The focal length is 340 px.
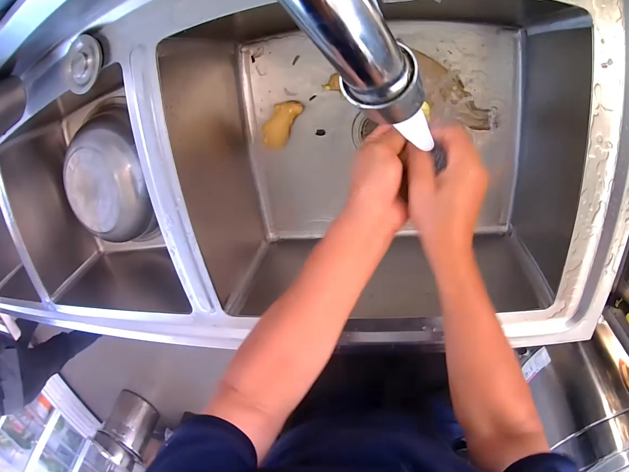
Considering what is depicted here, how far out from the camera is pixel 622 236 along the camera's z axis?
299mm

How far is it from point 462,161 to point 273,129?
0.388 meters

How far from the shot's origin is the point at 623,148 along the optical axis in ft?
0.842

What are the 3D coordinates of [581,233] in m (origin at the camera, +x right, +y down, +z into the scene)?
(0.330, -0.009, 0.325)

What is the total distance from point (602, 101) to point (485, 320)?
0.938 ft

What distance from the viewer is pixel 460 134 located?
1.001 ft

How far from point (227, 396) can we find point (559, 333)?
452 mm

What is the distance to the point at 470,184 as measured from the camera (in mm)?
295

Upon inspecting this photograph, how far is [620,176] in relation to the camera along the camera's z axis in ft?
0.898

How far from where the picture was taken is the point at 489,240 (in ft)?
1.951

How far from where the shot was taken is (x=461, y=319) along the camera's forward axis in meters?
0.304

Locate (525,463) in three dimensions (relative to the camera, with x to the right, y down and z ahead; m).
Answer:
(0.183, 0.209, 0.209)

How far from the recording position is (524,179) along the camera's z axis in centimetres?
50.9

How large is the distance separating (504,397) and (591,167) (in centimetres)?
28.2

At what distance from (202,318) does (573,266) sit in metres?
0.575

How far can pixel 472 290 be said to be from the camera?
30.1cm

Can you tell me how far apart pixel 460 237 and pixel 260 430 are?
272 millimetres

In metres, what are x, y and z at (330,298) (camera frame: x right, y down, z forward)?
(0.014, 0.060, 0.318)
